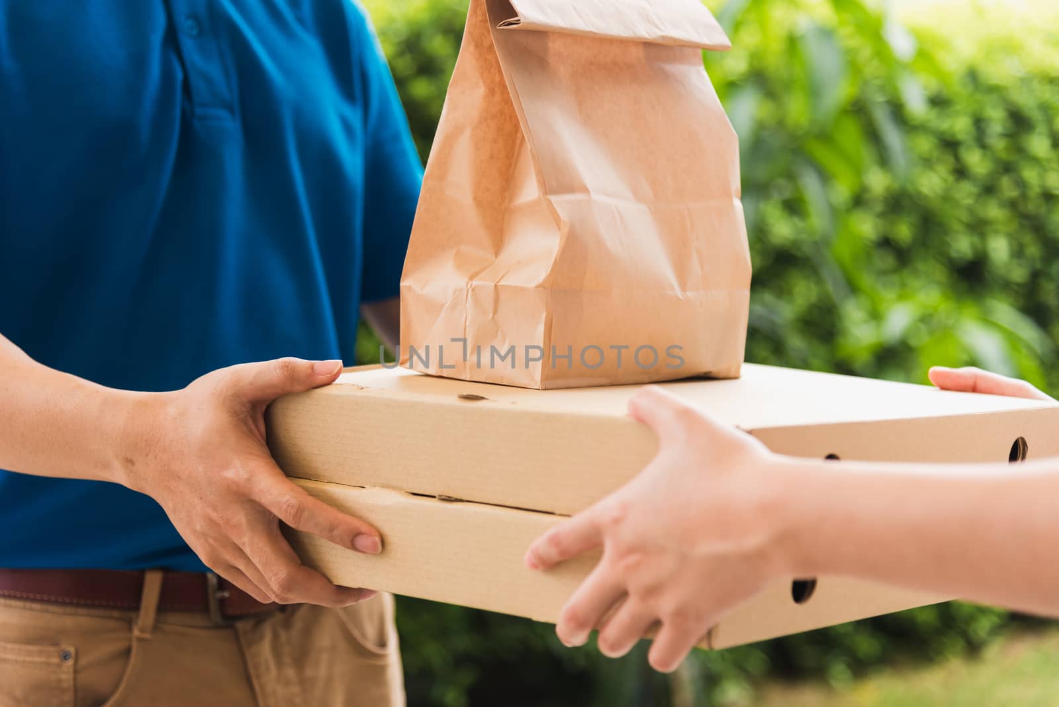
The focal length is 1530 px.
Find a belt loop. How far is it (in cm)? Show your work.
Pixel: (148, 604)
Edge pixels: (142, 637), (156, 569)
Size in pixels = sqrt((156 - 142)**2 + (637 - 569)**2) = 69 px
Actual size ~ 5.2 cm
Distance from the camera = focal length * actual size / size in pixels = 1530 * 5.2 / 69 = 115.3 cm
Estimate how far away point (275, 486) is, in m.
0.94
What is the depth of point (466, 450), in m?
0.91
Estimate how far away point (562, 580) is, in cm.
87.9
